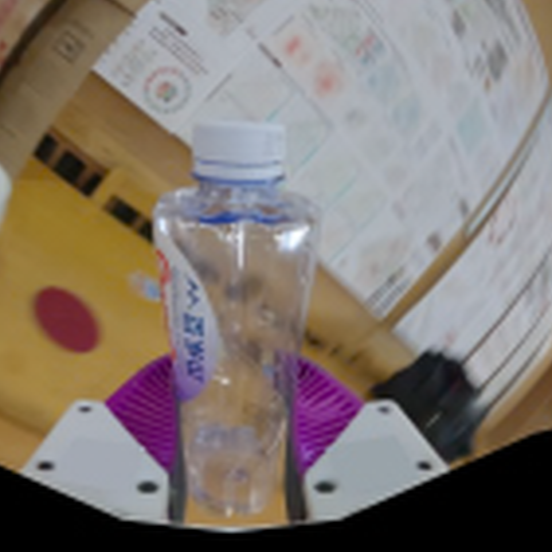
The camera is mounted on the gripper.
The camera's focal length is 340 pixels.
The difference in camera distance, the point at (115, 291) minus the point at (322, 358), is -546 millimeters.
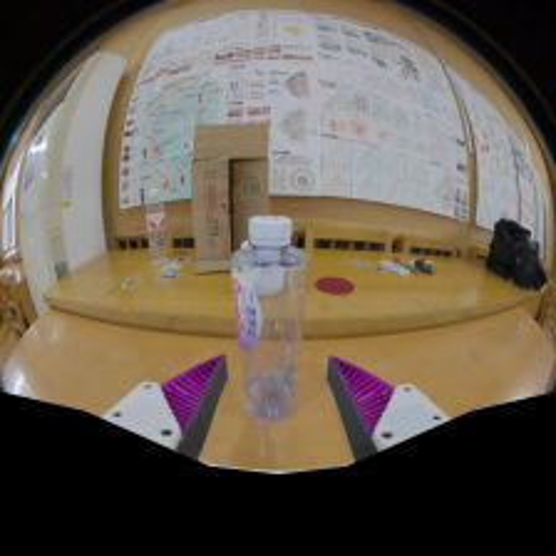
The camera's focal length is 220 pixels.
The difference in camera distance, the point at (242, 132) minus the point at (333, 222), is -292 millimeters.
